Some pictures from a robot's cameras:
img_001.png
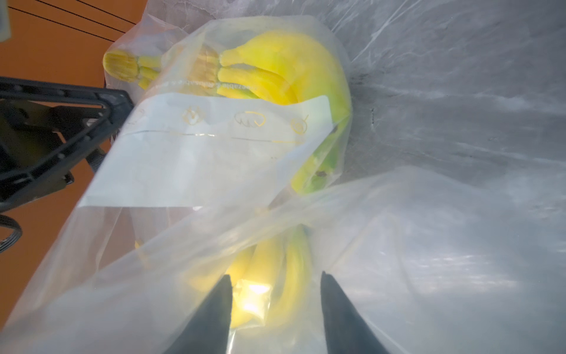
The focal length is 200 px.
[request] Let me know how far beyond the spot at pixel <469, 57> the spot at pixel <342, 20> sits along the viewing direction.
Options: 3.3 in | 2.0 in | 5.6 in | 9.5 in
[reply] 2.0 in
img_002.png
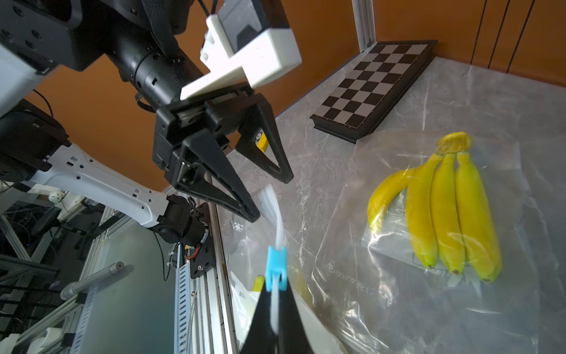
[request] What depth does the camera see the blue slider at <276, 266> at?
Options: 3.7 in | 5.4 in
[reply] 3.7 in
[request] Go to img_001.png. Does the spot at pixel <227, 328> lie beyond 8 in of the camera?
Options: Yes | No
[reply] No
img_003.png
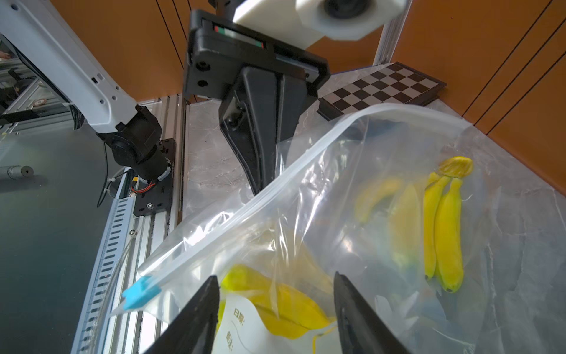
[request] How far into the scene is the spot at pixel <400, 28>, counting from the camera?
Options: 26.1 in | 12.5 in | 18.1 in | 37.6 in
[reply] 26.1 in
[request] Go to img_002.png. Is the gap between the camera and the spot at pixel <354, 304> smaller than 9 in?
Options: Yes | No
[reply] No
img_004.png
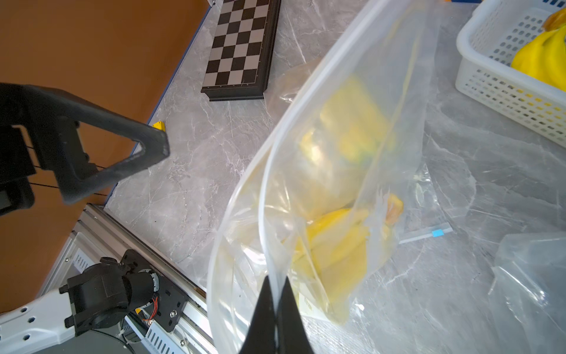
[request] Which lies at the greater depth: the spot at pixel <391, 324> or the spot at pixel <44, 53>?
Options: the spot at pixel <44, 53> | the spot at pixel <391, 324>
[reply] the spot at pixel <44, 53>
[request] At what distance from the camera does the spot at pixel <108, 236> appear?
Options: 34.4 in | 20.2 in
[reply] 20.2 in
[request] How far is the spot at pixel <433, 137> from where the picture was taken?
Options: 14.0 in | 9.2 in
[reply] 14.0 in
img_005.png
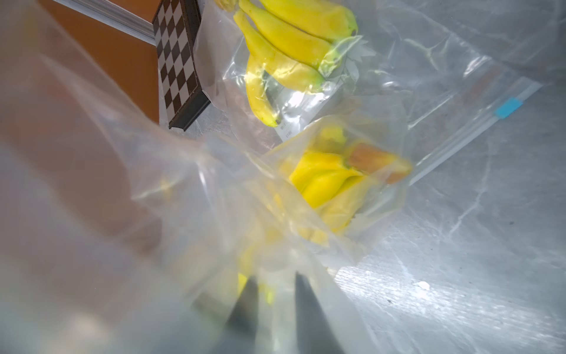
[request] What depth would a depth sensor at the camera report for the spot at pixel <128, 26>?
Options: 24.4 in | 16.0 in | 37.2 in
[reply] 24.4 in
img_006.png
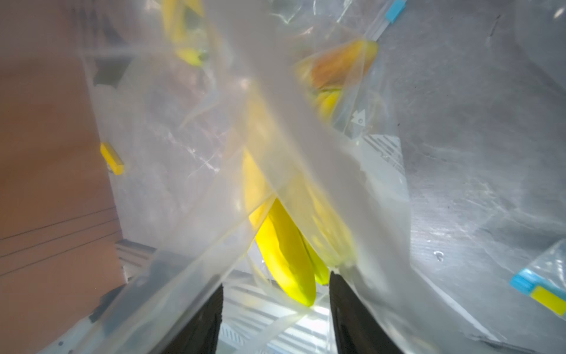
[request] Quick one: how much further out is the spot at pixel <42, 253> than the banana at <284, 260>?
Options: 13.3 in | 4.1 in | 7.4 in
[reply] 13.3 in
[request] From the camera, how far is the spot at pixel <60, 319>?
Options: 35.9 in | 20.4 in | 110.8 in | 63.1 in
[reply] 20.4 in
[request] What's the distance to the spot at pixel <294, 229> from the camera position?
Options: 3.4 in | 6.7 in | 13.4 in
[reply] 6.7 in
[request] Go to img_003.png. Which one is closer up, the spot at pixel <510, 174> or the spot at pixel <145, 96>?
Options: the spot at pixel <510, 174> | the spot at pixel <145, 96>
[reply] the spot at pixel <510, 174>
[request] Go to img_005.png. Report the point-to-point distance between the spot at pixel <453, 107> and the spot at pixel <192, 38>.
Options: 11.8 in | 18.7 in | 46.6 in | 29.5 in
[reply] 18.7 in
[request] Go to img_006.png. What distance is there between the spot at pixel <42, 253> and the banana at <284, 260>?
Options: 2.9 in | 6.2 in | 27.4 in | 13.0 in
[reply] 27.4 in
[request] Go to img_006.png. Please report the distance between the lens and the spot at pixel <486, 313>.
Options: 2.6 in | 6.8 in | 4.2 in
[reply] 6.8 in
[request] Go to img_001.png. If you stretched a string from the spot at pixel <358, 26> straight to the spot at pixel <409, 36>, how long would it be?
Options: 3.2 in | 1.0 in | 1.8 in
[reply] 1.8 in
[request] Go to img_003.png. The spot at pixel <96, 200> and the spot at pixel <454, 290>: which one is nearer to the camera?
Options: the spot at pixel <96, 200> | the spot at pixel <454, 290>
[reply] the spot at pixel <454, 290>
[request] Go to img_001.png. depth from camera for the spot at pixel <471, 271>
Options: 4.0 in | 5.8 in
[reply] 5.8 in
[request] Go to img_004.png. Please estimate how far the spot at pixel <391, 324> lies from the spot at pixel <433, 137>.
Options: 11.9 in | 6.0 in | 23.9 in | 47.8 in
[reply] 11.9 in
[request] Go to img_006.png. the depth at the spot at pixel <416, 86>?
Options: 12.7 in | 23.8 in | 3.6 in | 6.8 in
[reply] 6.8 in
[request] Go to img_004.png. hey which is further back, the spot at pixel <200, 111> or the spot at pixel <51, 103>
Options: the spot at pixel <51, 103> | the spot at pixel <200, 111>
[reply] the spot at pixel <200, 111>
